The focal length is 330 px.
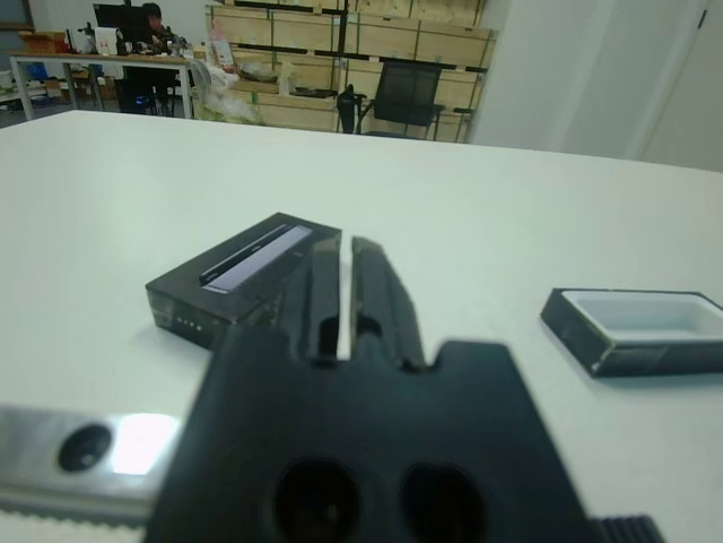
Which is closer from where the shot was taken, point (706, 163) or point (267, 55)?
point (706, 163)

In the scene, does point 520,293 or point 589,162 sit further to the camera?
point 589,162

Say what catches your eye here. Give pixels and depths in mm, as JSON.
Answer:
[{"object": "person", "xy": [153, 17], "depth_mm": 2992}, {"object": "lid", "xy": [242, 273], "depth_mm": 181}]

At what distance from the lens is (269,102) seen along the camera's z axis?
2627 millimetres

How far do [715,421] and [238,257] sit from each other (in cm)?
25.6

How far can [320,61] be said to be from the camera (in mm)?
2738

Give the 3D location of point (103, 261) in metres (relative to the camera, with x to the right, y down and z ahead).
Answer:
(-0.158, -0.007, 0.221)

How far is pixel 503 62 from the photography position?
2381 millimetres

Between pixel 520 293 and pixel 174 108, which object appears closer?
pixel 520 293

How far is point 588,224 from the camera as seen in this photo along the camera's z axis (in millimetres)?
356

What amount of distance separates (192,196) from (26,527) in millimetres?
282

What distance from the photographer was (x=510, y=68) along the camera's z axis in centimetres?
239.1

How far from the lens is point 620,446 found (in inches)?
5.45

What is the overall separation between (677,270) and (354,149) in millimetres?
431

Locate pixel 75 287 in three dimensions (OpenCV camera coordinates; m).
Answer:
(-0.158, 0.009, 0.196)

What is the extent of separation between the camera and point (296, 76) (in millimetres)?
2792

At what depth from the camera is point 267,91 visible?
265.4 centimetres

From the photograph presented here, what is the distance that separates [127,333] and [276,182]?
0.836 feet
